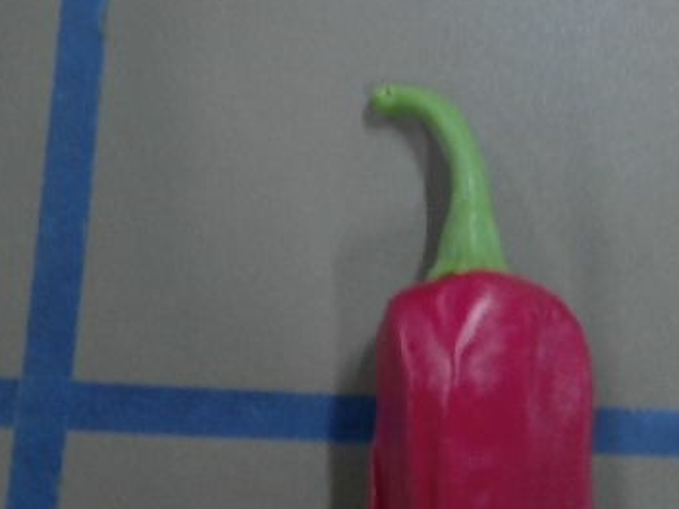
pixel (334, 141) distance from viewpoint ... 0.194m
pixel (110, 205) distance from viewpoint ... 0.192m
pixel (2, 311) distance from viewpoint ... 0.188m
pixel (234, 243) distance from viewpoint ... 0.191m
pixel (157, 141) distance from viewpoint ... 0.194m
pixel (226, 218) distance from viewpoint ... 0.191m
